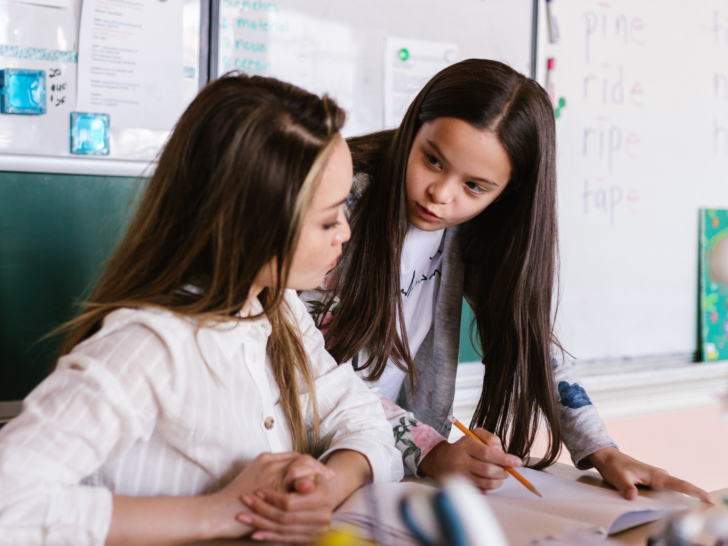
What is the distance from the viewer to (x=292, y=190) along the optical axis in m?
0.79

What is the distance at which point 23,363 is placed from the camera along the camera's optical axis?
1.43m

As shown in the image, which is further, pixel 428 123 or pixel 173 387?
pixel 428 123

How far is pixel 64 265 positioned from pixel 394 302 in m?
0.67

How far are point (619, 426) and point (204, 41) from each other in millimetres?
1647

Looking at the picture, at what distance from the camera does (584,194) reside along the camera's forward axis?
2.27m

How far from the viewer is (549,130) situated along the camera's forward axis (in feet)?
4.11

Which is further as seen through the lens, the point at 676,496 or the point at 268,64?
the point at 268,64

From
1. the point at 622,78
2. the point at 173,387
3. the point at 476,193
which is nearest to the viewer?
the point at 173,387

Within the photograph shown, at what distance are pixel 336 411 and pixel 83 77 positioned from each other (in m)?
0.89

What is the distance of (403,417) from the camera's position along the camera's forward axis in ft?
3.51

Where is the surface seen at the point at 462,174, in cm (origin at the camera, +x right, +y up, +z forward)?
(15, 15, 117)

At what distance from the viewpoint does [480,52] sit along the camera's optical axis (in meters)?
2.03

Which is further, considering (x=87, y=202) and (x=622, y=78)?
(x=622, y=78)

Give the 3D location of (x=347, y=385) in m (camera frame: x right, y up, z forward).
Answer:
(-0.02, -0.15, 0.99)

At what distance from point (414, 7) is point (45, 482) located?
5.20ft

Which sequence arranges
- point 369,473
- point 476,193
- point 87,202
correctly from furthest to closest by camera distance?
point 87,202 > point 476,193 > point 369,473

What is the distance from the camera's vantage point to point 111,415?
671 mm

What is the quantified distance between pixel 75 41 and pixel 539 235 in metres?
0.93

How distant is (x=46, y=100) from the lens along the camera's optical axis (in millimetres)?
1408

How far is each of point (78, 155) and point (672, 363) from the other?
1.92 meters

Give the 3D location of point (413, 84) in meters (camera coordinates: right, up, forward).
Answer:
(0.12, 0.47, 1.91)

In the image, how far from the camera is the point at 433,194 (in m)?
1.17
